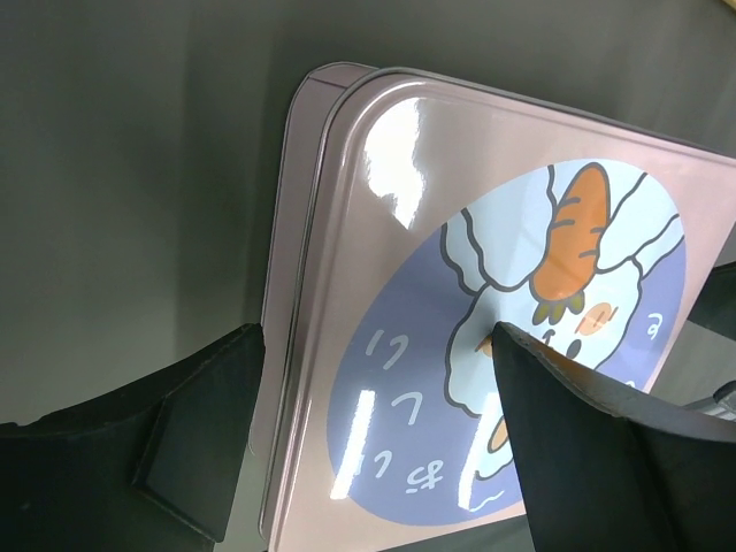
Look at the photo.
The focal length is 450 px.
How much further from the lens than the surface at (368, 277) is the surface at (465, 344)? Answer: Roughly 27 millimeters
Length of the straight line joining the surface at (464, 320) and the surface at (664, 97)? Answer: Roughly 196 millimeters
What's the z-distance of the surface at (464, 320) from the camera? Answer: Roughly 146 millimeters
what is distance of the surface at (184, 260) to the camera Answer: Roughly 158 millimeters
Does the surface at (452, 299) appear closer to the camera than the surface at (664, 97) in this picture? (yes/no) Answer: Yes
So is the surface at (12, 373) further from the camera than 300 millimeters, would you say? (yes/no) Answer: No
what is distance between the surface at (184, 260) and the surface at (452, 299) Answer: Roughly 94 millimeters
